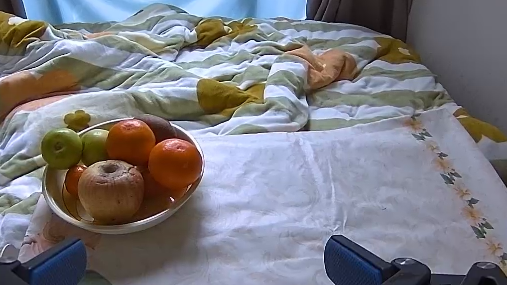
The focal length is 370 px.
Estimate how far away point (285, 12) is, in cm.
160.0
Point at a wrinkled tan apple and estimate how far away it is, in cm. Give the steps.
Position in the image: (109, 186)
Edge pixels: (77, 192), (143, 192)
Apparent size = 143 - 77 = 66 px
True size: about 6.8 cm
Depth = focal length * true size / apparent size = 370 * 6.8 / 66 = 38.1 cm
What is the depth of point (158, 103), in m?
0.877
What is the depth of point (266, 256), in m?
0.367
